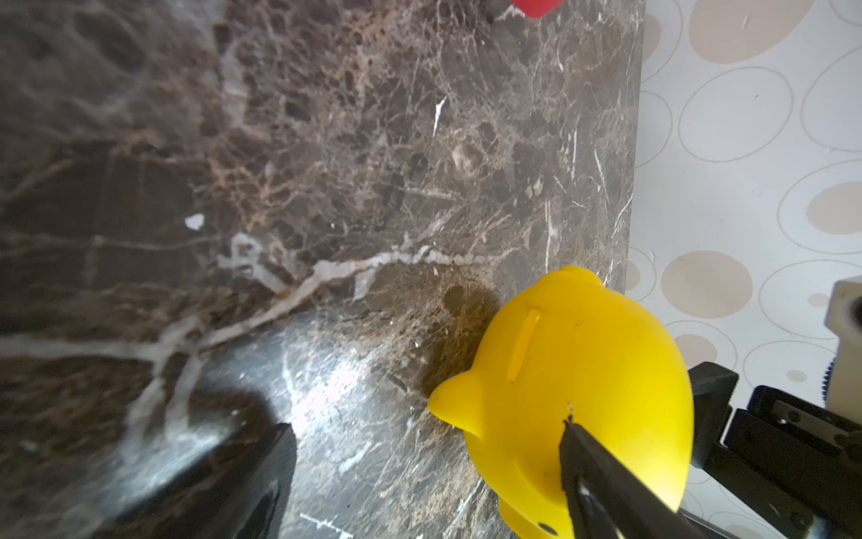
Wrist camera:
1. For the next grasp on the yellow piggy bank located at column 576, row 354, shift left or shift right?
right
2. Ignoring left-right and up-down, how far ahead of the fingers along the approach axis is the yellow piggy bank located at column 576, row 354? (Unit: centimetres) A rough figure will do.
approximately 3 centimetres
